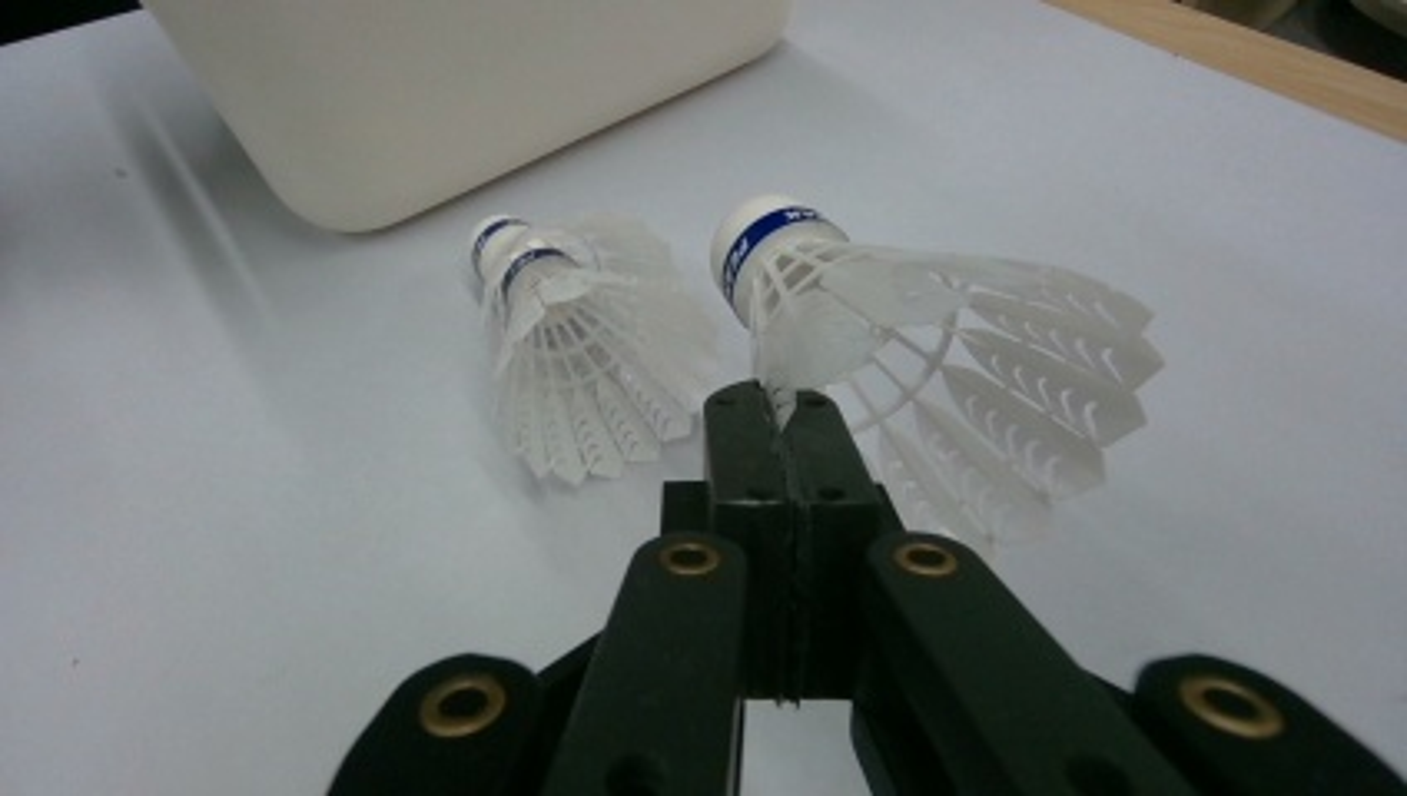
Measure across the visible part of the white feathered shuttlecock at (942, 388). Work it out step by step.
Physical size ≈ 6.4 cm
Opposite edges: (753, 340), (1123, 435)
Apparent size = √((1123 − 753)² + (435 − 340)²) = 382 px
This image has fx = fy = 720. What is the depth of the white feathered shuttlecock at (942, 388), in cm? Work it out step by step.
Distance from the camera = focal length × physical size ÷ apparent size = 720 × 6.4 ÷ 382 = 12.1 cm
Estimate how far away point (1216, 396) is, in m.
0.217
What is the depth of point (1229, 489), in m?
0.198
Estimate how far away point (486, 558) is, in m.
0.195
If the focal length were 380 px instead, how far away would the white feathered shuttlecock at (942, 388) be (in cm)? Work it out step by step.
Distance from the camera = focal length × physical size ÷ apparent size = 380 × 6.4 ÷ 382 = 6.4 cm
